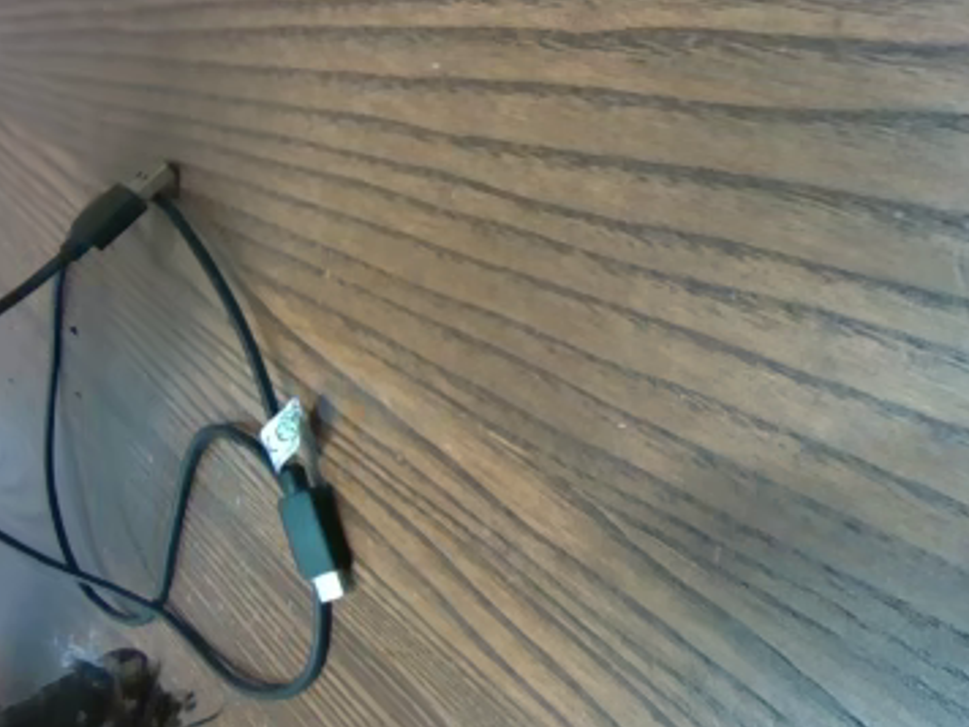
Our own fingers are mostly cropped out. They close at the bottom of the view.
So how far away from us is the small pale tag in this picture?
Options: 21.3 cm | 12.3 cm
21.3 cm
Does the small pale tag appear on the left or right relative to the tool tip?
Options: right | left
left
